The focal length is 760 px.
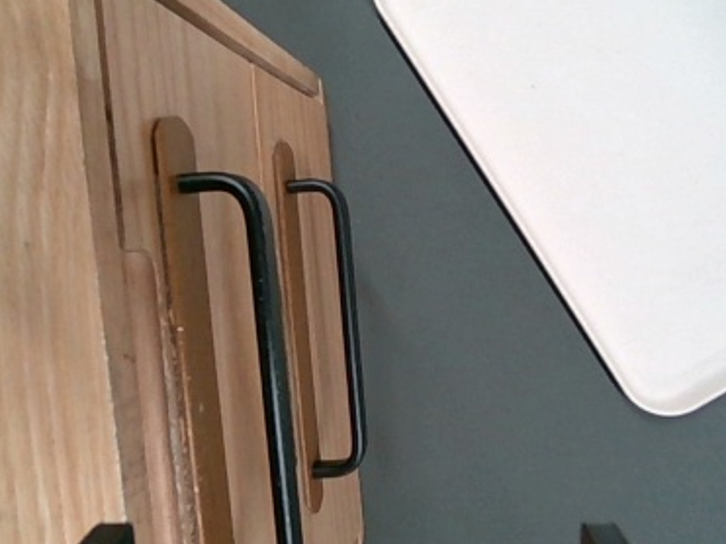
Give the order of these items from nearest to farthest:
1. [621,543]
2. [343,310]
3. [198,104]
[621,543] → [198,104] → [343,310]

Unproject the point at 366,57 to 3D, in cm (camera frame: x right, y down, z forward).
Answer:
(0.3, -15.1, 53.1)

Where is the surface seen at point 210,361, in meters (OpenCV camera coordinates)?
(-0.058, 0.034, 0.290)

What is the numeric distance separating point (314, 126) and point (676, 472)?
0.345 m

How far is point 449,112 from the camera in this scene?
20.54 inches

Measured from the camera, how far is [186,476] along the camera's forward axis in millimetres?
265

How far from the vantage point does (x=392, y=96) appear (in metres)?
0.530

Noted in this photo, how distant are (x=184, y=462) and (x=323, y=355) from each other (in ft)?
0.715

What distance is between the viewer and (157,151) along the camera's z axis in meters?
0.264

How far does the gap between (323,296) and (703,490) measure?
298mm

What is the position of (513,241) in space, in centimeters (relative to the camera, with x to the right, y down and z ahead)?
(10.5, -2.1, 52.4)

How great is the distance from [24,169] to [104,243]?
0.031 meters

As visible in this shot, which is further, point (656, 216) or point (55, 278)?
point (656, 216)

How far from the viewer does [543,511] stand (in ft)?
1.761

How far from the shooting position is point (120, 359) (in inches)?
9.07

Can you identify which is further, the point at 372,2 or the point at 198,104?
the point at 372,2

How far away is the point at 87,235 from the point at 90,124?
0.033 metres

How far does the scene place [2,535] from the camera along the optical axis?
9.21 inches

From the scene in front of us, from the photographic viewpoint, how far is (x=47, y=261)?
22.4 cm

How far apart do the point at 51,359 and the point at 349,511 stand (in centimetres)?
33.6

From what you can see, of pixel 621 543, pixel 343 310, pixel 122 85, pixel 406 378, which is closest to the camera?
pixel 621 543

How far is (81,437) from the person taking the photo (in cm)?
22.6
